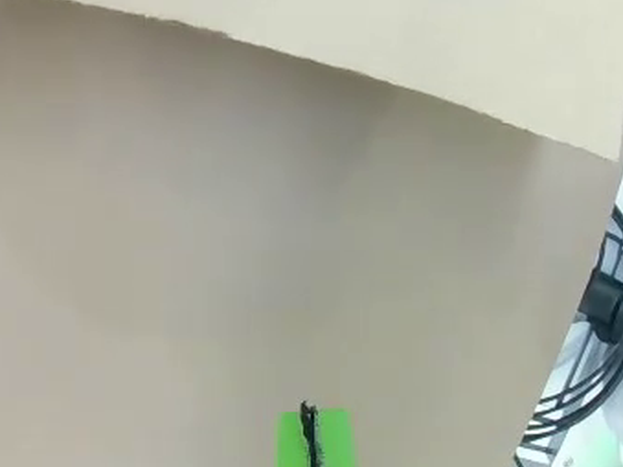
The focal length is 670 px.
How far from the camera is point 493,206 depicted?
41.3 centimetres

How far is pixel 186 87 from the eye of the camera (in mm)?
404

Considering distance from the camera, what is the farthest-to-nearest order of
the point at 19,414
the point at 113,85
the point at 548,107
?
the point at 19,414 > the point at 113,85 > the point at 548,107

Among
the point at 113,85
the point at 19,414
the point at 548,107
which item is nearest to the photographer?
the point at 548,107

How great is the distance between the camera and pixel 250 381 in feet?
1.45

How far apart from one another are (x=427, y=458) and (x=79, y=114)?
0.33 meters

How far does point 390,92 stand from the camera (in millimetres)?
402

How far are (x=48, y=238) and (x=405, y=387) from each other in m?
0.26

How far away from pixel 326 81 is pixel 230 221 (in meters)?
0.11

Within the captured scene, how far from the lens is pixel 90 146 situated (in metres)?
0.41

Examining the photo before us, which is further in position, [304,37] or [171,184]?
[171,184]

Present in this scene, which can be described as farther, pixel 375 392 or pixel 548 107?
pixel 375 392

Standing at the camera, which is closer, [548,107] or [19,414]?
[548,107]

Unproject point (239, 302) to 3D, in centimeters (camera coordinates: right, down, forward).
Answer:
(-4.6, 4.5, 43.1)

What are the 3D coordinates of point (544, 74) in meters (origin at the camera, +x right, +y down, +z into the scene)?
(0.090, -0.061, 0.242)

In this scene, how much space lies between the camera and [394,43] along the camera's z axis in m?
0.24

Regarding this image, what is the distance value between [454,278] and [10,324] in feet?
1.02

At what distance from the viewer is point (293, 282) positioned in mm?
426

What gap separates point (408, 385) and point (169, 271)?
177mm

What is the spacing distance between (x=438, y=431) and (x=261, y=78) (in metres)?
0.26

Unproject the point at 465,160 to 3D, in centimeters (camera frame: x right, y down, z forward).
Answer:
(9.7, -4.5, 40.8)

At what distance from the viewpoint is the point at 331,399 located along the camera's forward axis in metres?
0.44

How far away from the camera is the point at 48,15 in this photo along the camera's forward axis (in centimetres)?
39.7
